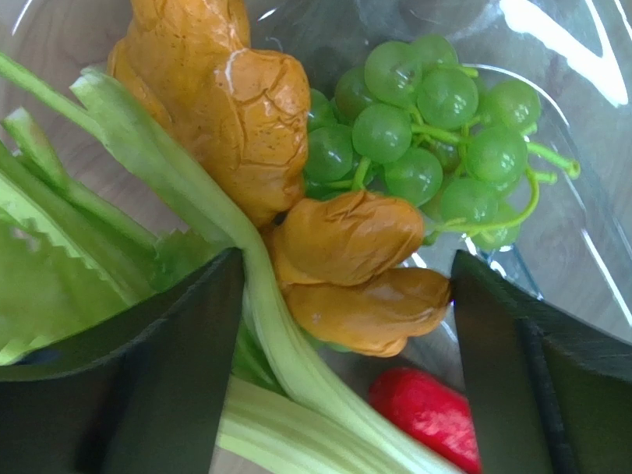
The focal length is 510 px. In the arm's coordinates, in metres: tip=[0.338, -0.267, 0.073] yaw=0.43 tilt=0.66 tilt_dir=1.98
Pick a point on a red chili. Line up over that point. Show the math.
Red chili: pixel (425, 408)
Spot straight below the gripper: (348, 262)
Offset right in the image ~ 0.033 m
Offset up in the image ~ -0.075 m
Image right, in the arm's axes = (cos(yaw), sin(yaw)) = (cos(0.43), sin(0.43)) = (0.909, 0.417)
Image up, in the arm's axes = (-sin(yaw), cos(yaw)) = (-0.417, 0.909)
Move = offset right * image right + offset up * image up = 0.033 * (0.909, 0.417) + (-0.075) * (-0.417, 0.909) = (0.061, -0.054) m
Goal = tip + move = (0.338, -0.267) + (0.061, -0.054) = (0.399, -0.321) m
Distance to move = sqrt(0.061**2 + (-0.054)**2) = 0.081 m
Lined up already (within 0.02 m)? 0.081 >= 0.02, so no
